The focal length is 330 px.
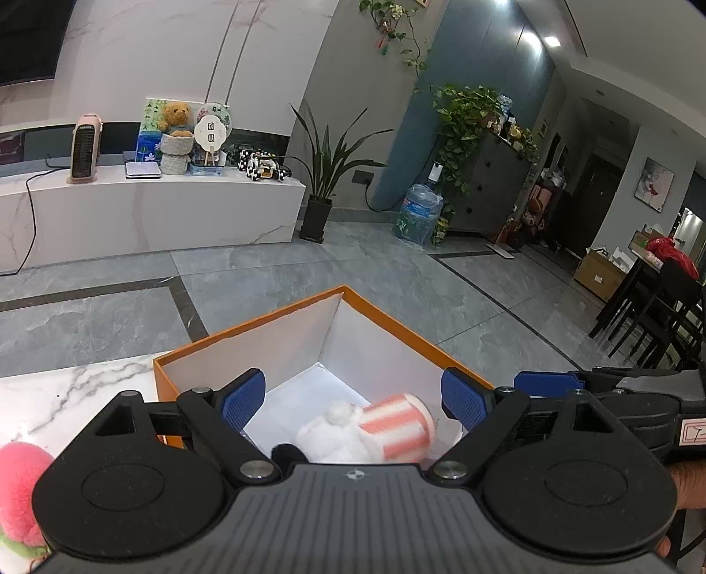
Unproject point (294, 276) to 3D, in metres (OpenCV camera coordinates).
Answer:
(-0.249, -0.079, 1.345)

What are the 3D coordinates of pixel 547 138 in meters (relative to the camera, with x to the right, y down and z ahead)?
(2.490, -2.021, 3.383)

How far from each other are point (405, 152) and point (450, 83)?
594 mm

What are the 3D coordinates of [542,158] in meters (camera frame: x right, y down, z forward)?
(2.522, -1.829, 3.627)

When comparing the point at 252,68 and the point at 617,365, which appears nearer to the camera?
the point at 252,68

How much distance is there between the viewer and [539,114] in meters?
2.942

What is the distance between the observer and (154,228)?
3.573 feet

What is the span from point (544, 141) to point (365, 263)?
345.3 cm

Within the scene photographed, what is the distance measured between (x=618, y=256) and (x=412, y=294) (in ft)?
10.075

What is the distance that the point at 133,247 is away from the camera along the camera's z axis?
106.2cm

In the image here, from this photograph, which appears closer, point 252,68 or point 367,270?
point 252,68

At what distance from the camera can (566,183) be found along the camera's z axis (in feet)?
14.033

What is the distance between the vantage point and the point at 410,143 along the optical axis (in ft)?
6.787

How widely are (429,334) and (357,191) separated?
1149 mm

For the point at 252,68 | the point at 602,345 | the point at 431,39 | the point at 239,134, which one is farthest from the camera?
the point at 602,345

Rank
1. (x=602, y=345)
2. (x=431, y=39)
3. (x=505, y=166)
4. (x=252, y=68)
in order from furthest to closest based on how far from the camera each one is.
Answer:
(x=505, y=166)
(x=602, y=345)
(x=431, y=39)
(x=252, y=68)

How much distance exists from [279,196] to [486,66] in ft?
6.746

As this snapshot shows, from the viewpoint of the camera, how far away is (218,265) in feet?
4.022

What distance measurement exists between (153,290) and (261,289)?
40.4cm

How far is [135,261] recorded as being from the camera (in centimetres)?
105.1

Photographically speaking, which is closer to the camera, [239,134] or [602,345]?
[239,134]

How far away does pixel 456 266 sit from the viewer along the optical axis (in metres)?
2.126

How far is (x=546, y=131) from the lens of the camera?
10.770 ft
